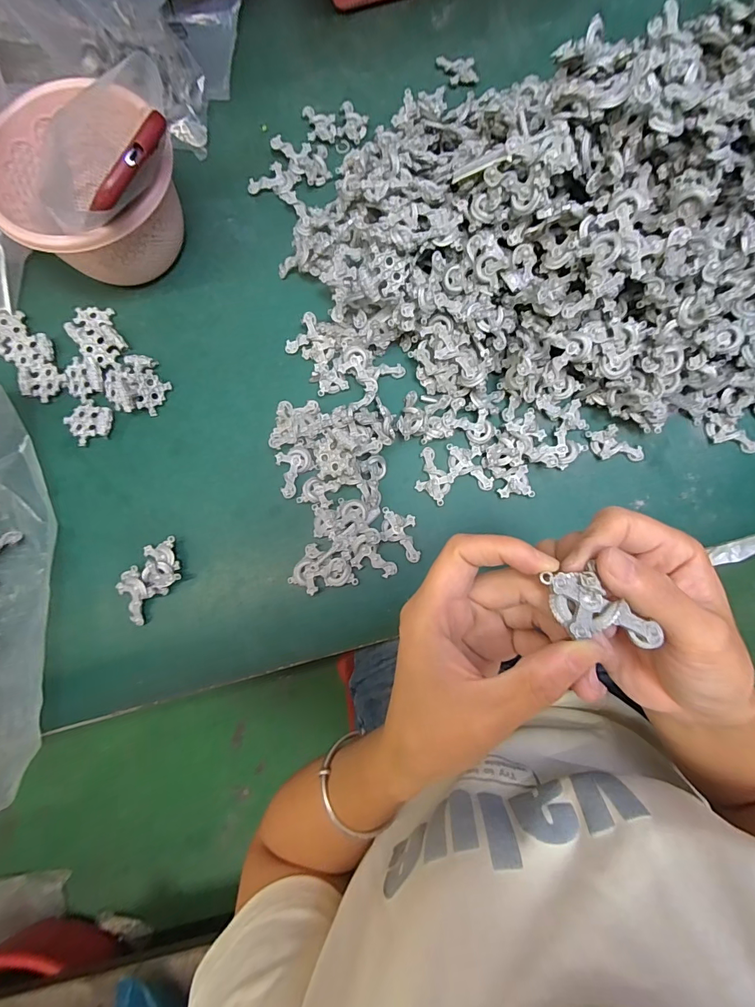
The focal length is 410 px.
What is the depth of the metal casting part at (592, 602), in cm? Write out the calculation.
Opposite edges: (560, 572), (648, 650)
Real span ≈ 4.6 cm
Apparent span = √((648 - 560)² + (650 - 572)²) = 118 px
Depth = focal length × real span / apparent span = 410 × 4.6 / 118 = 16.0 cm
